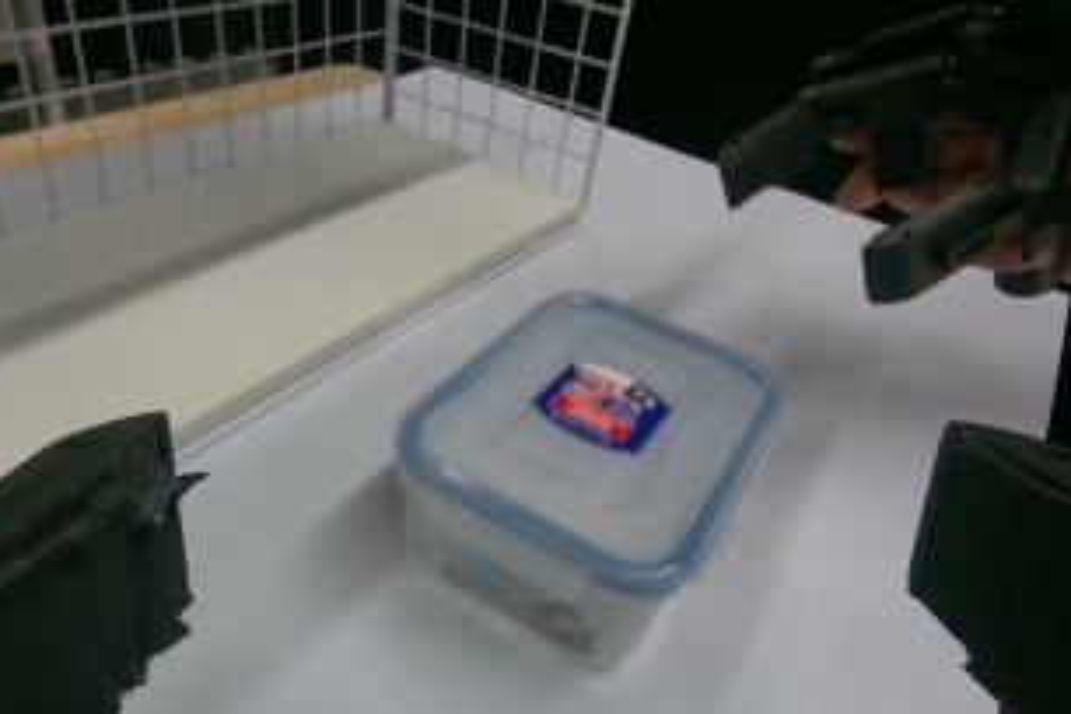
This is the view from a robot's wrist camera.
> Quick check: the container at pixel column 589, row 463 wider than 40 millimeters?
yep
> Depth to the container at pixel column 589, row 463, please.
~8.6 inches
